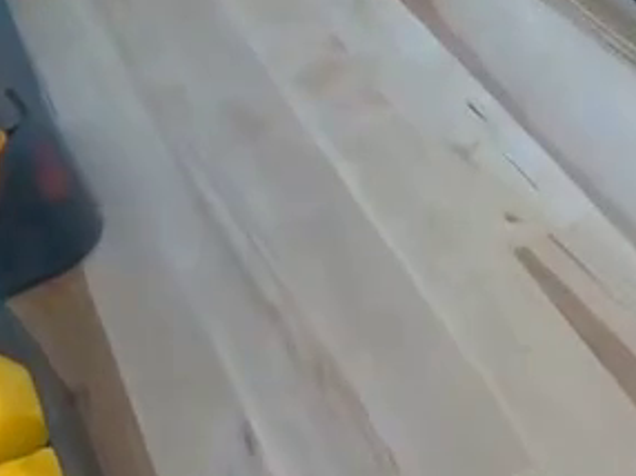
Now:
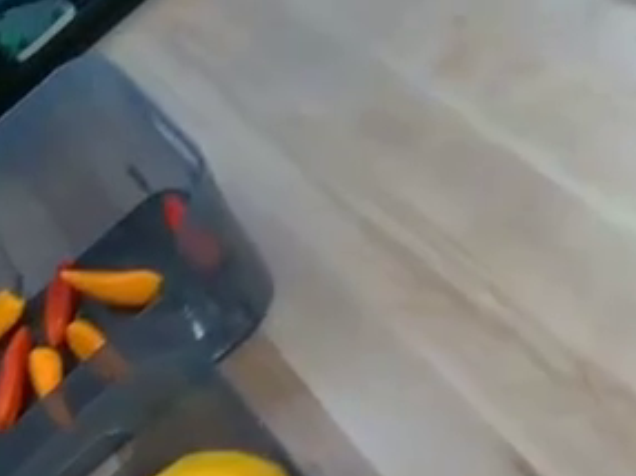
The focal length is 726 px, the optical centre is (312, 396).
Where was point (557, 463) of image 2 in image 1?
[274, 433]
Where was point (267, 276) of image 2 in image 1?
[98, 221]
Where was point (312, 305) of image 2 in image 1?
[129, 256]
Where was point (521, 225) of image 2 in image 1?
[318, 232]
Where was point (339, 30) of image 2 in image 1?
[238, 21]
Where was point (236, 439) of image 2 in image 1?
[9, 347]
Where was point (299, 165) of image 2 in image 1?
[162, 131]
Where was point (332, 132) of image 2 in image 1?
[200, 110]
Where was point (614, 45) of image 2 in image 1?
[445, 102]
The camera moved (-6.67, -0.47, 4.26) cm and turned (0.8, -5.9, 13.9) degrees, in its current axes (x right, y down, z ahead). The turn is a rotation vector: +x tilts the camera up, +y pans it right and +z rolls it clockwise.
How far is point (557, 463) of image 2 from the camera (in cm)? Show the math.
Same point in image 1: (274, 433)
Lens distortion: small
Without the rotation = (274, 433) rotated by (-0.8, 5.9, -13.9) degrees = (359, 442)
Shift in x = 359 - 557 = -198 px
Pixels from centre = 359 - 312 = 47 px
Depth = (focal length × move right - pixels from centre × move ahead) / shift = (726 × (-6.67) - 47 × 4.26) / (-198) = (-4842.42 - 200.22) / (-198) = -5042.64 / (-198) = 25.5 cm
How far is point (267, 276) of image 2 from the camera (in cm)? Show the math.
Same point in image 1: (98, 221)
Lens distortion: small
Without the rotation = (98, 221) rotated by (-0.8, 5.9, -13.9) degrees = (144, 282)
Shift in x = 144 - 267 = -123 px
Pixels from centre = 144 - 312 = -168 px
Depth = (focal length × move right - pixels from centre × move ahead) / shift = (726 × (-6.67) - (-168) × 4.26) / (-123) = (-4842.42 - (-715.68)) / (-123) = -4126.74 / (-123) = 33.6 cm
